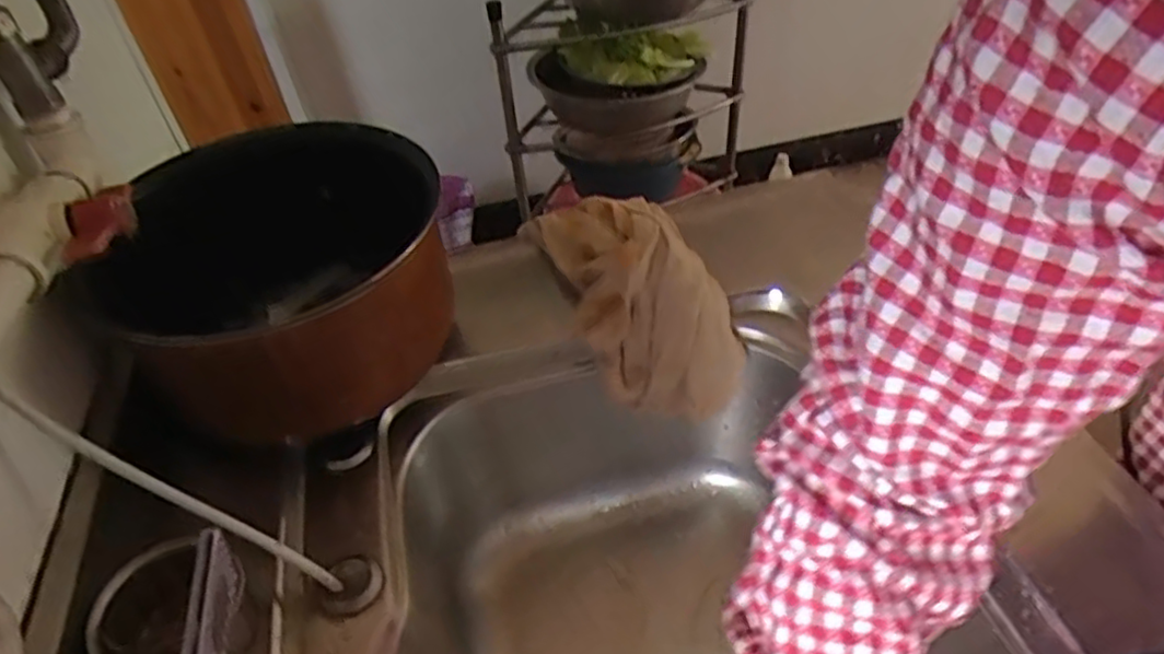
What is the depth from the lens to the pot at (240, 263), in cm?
51.3
